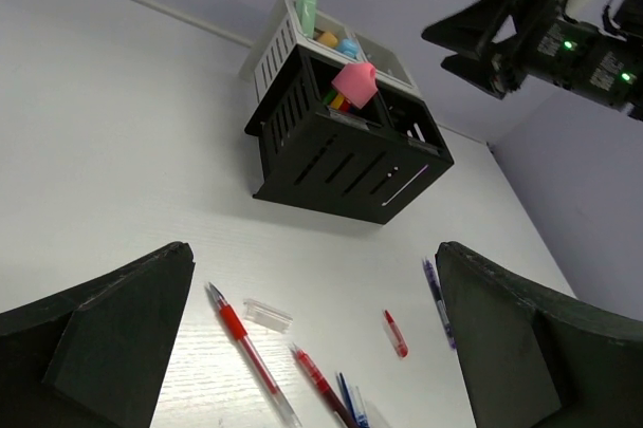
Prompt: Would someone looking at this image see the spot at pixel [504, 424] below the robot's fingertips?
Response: Yes.

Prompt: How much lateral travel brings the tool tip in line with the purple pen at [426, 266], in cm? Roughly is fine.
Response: The side-to-side move that centers the gripper on the purple pen at [426, 266] is 13 cm right.

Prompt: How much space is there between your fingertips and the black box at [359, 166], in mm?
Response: The gap between the jaw tips and the black box at [359, 166] is about 289 mm.

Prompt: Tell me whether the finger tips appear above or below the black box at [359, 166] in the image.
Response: The finger tips appear below the black box at [359, 166] in the image.

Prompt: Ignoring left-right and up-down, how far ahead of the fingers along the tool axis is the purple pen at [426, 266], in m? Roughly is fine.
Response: The gripper's remaining advance to be level with the purple pen at [426, 266] is 0.19 m.

